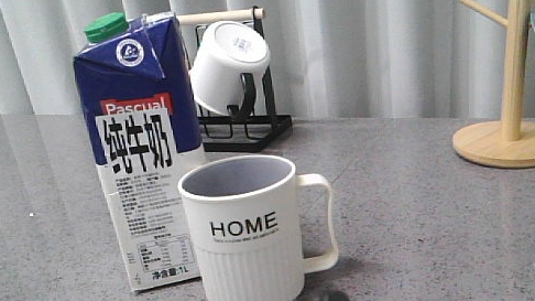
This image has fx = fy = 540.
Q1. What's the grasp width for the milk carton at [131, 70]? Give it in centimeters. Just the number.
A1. 7.6

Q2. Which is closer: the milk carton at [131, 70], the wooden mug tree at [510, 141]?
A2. milk carton

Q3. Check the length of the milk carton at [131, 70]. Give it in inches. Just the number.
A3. 8.2

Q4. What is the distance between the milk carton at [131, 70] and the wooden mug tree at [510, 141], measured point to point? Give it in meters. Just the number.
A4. 0.435

